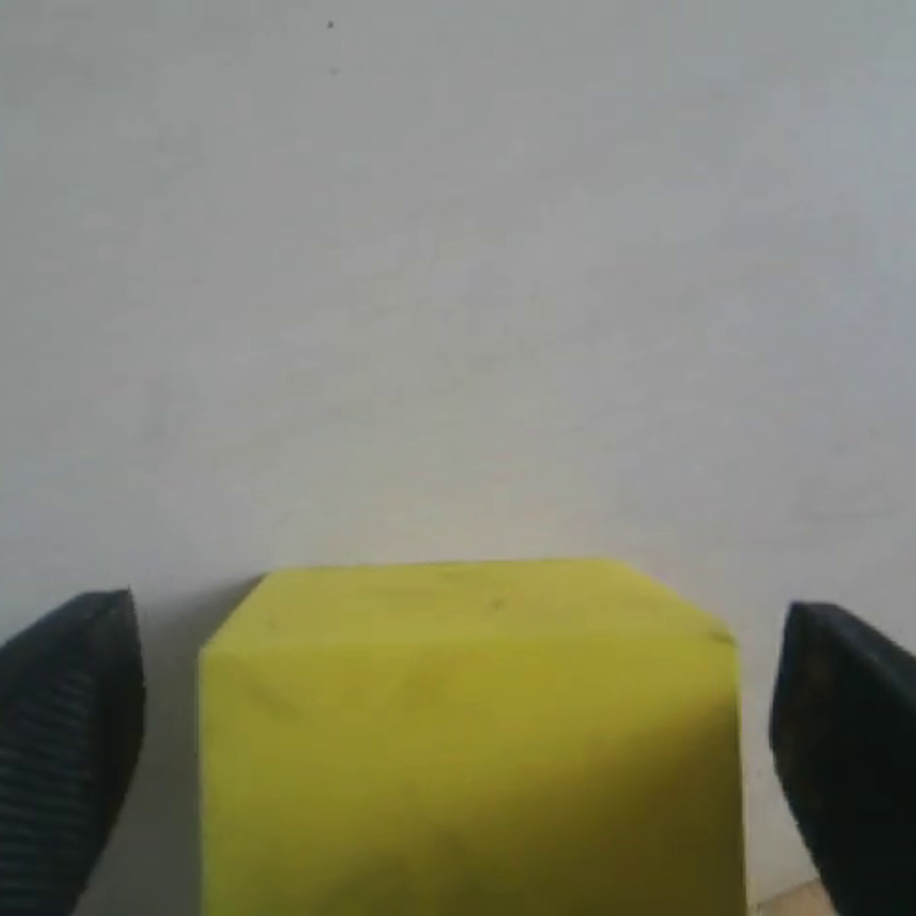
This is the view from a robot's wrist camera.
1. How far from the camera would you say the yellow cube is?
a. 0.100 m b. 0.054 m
a.
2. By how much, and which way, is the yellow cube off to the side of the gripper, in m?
0.002 m to the left
